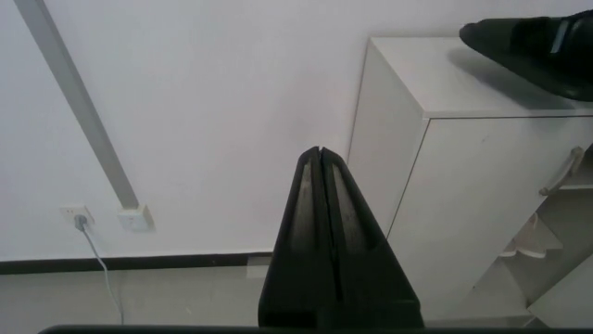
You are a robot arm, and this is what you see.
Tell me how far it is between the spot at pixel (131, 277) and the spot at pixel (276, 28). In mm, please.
953 millimetres.
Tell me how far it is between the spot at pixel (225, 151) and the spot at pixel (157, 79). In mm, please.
222 millimetres.
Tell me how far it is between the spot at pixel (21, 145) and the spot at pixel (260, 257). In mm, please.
727 millimetres.
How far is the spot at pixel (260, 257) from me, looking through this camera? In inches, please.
41.7 inches.
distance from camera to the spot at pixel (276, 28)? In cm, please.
57.5 centimetres.
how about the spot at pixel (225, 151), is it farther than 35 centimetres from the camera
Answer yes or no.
Yes.
